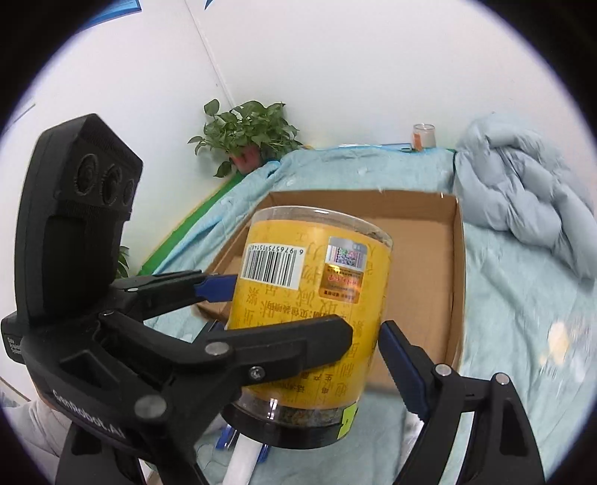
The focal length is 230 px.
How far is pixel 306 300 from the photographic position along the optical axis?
93 mm

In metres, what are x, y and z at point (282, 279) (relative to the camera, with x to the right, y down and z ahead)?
(-0.007, 0.009, 0.096)

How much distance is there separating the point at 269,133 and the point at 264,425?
109.9 cm

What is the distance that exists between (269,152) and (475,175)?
0.926 meters

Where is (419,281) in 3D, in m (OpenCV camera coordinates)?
(0.207, 0.040, 0.362)

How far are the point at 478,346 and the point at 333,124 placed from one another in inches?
39.91

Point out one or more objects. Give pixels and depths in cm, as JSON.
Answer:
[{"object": "jar", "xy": [313, 299], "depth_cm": 9.3}, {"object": "potted plant", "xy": [250, 130], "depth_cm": 86.9}]

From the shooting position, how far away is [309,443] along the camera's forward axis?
3.17 inches

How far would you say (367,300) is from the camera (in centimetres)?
10.0

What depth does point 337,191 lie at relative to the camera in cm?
52.7

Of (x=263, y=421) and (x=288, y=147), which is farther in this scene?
(x=288, y=147)

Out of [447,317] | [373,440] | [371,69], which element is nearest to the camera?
[373,440]

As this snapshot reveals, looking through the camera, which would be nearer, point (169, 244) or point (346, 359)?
point (346, 359)

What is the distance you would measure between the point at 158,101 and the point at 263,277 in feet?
3.575

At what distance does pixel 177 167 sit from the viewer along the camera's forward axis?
0.891m

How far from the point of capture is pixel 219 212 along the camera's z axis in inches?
29.58

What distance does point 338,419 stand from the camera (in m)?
0.088

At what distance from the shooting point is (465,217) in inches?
16.16
